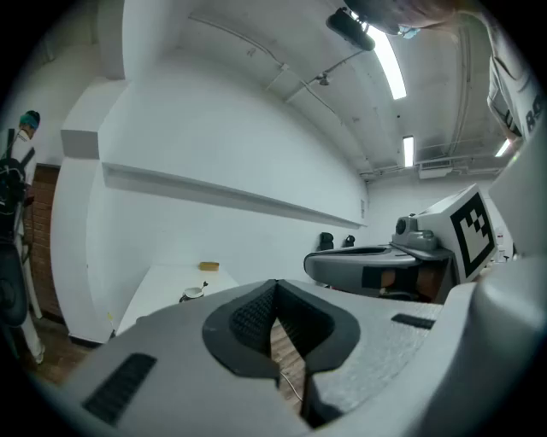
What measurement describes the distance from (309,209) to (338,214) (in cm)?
90.8

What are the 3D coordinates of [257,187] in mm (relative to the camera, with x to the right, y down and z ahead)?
(-175, -317, 1313)

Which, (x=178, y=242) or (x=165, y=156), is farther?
(x=178, y=242)

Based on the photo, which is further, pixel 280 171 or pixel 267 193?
pixel 280 171

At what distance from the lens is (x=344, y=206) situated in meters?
2.663

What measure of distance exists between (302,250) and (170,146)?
6.637 ft

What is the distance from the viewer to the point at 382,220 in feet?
11.748

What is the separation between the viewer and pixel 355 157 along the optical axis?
2.958m

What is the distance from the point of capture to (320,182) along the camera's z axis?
2086 mm

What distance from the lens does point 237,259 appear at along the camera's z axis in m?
1.285

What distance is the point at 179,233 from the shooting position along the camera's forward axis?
3.200ft

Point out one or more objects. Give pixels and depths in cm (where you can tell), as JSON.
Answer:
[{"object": "thin dark handle", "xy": [206, 284]}, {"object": "yellow block", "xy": [208, 265], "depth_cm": 101.3}]

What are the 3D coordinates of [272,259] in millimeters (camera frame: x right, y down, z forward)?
(-29, 528, 1559)

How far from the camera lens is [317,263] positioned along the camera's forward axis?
0.388 ft

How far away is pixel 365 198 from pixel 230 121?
446.6 centimetres

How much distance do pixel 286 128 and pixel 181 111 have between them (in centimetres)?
137.5

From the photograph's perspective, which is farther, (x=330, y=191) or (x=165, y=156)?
(x=330, y=191)

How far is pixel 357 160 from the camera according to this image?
3085 mm
